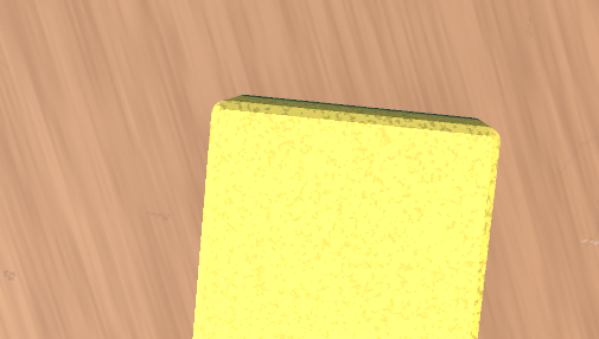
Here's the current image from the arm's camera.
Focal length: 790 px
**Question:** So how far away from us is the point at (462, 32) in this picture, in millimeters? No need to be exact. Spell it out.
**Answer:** Two hundred four millimetres.

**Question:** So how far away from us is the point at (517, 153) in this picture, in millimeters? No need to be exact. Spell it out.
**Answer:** Two hundred seven millimetres.

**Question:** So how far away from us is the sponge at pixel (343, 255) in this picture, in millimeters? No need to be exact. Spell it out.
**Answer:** One hundred eighty-seven millimetres.

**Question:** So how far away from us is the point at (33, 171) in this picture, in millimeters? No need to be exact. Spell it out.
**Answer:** Two hundred twenty-one millimetres.

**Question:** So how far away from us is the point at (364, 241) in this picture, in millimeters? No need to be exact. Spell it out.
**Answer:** One hundred eighty-six millimetres.

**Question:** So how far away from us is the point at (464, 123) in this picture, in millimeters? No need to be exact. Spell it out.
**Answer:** One hundred eighty-three millimetres.

